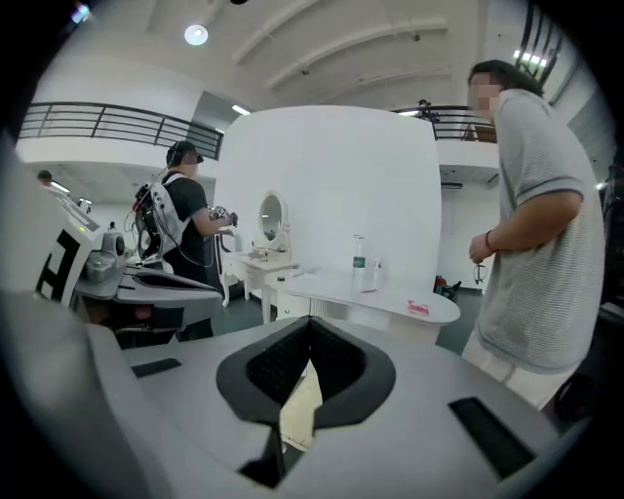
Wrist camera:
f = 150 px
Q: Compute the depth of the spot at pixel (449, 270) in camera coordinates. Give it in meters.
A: 2.614m
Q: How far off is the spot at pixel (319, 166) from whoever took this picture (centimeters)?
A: 131.0cm
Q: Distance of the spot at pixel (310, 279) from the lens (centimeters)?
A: 96.6cm
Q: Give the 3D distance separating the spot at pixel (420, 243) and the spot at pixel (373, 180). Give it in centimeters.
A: 57.6cm
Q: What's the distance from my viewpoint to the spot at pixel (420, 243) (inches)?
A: 35.1in
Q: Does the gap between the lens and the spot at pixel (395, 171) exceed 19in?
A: yes
